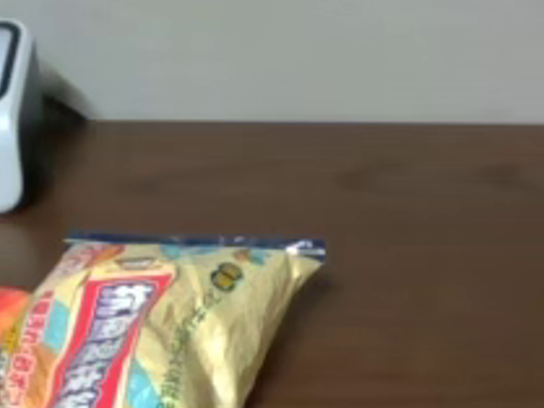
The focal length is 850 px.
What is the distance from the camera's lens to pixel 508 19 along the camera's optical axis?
0.578 meters

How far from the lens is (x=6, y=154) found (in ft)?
1.592

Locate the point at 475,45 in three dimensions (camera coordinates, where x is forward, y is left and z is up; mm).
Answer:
(588, -136, 107)

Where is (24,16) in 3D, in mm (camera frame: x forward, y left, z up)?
(596, 176, 133)

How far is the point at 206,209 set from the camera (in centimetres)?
51.0

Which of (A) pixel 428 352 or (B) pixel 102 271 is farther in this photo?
(A) pixel 428 352

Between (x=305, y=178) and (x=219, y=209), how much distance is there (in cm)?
6.8

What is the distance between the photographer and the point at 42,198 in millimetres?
526

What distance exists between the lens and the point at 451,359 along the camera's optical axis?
383mm

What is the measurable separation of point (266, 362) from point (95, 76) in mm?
313

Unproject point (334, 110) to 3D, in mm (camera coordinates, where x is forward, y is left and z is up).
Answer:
(618, -44, 67)

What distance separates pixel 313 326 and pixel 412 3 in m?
0.265

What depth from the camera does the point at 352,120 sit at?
62.1 cm

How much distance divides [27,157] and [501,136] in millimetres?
322

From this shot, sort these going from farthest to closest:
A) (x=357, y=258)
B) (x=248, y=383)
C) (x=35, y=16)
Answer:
(x=35, y=16), (x=357, y=258), (x=248, y=383)

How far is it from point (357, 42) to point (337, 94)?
0.134ft

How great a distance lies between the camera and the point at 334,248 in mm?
469

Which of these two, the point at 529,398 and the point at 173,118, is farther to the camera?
the point at 173,118

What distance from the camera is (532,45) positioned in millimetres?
587

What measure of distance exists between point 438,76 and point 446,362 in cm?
27.3

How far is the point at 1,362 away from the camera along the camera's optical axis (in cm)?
34.6

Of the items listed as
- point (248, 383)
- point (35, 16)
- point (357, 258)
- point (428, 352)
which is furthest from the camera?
point (35, 16)
